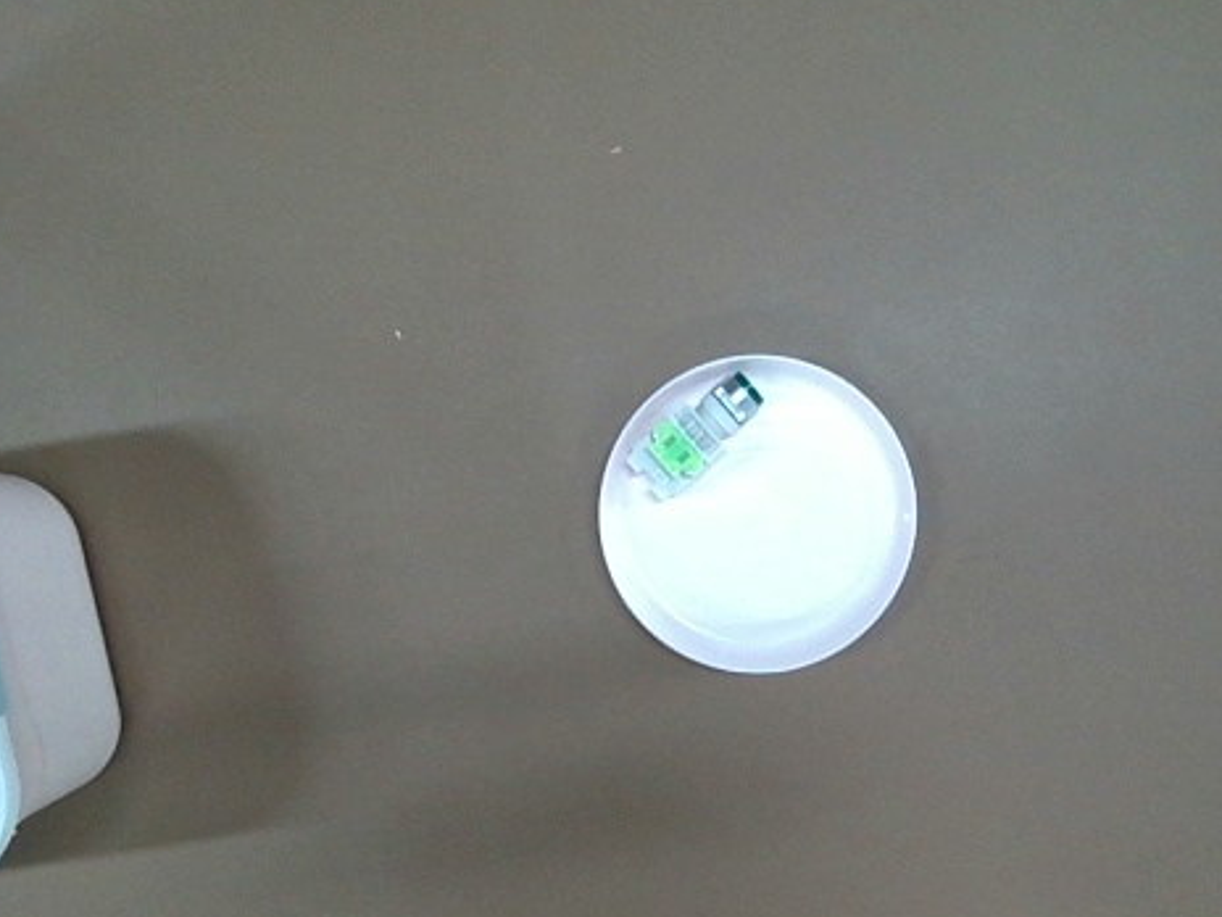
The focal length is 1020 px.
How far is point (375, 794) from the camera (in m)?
0.639
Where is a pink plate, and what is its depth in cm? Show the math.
Position in the image: (783, 559)
Endpoints: (599, 515), (917, 515)
Apparent span = 917 - 599 = 318 px
Actual span ~ 18.6 cm
Distance from the camera = focal length * actual span / apparent span = 1020 * 18.6 / 318 = 59.7 cm
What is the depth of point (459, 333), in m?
0.604
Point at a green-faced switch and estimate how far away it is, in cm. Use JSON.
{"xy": [678, 441], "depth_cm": 57.6}
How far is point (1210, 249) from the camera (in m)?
0.580
